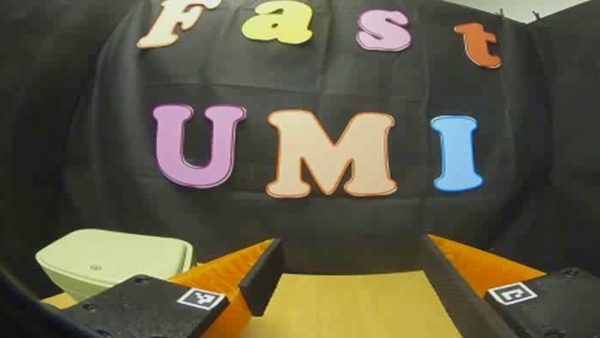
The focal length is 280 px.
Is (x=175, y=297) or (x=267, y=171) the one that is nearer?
(x=175, y=297)

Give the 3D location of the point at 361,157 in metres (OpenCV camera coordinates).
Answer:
(0.164, -0.033, 0.717)

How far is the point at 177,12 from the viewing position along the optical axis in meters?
0.824

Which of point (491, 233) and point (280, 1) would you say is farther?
point (280, 1)

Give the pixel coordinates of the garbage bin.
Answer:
(113, 258)

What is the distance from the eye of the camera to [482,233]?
656 mm

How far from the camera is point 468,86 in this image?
676mm

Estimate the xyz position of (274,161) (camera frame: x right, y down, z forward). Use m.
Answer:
(-0.071, -0.022, 0.735)

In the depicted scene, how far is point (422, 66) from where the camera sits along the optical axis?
72.3cm

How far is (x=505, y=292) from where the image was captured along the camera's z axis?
6.4cm

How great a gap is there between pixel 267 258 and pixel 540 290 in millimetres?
122

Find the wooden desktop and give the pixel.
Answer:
(350, 321)

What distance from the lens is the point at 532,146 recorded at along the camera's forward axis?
58.4 centimetres

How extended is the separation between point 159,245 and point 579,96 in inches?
42.50

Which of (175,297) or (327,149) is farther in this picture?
(327,149)

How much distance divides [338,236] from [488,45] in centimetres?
87.2

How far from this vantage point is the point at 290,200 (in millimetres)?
743

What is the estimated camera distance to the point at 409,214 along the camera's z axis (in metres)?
0.713

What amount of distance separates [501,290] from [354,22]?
0.941m
